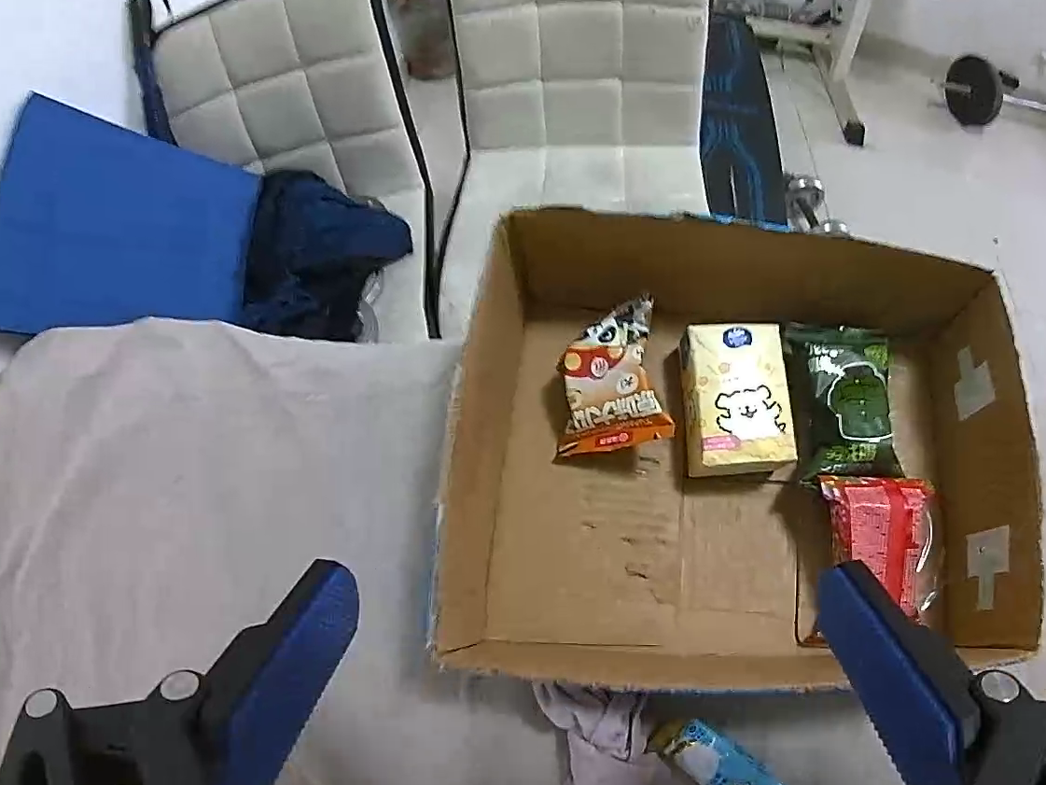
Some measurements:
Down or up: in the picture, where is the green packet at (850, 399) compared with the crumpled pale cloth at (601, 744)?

Up.

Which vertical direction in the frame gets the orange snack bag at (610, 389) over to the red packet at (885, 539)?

Down.

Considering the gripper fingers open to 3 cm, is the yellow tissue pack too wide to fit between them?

Yep.

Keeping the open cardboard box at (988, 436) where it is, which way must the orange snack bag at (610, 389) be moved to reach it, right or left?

Right.

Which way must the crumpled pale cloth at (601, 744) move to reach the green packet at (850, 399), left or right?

Right.

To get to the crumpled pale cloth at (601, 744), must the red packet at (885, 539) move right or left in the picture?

Left.

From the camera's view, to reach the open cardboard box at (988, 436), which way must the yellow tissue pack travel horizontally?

Right.

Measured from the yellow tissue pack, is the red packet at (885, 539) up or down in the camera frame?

Down.

